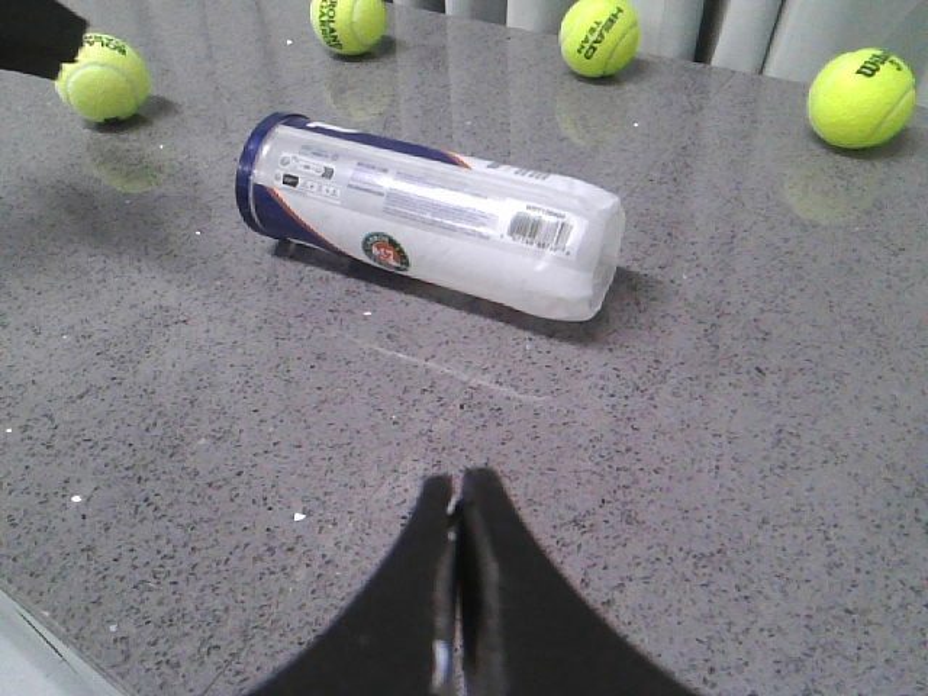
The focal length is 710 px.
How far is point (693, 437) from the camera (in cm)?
33.5
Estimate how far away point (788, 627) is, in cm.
26.9
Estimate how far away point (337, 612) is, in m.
0.278
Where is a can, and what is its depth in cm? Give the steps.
Pixel: (437, 218)
Opposite edges: (241, 155), (617, 265)
Span in the image = sqrt((617 - 241)^2 + (265 - 155)^2) = 392 px
True span ≈ 22.1 cm
Depth = focal length * true span / span in the image = 710 * 22.1 / 392 = 40.0 cm
